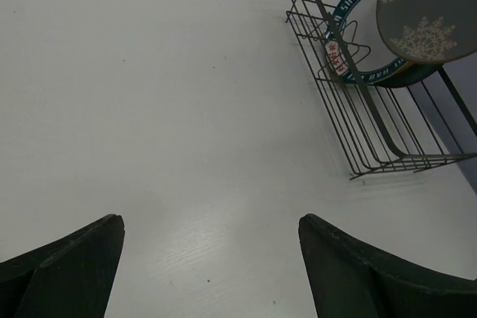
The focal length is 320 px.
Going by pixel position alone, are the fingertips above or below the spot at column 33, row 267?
above

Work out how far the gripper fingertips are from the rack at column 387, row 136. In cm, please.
38.8

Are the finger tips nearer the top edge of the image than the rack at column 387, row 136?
no

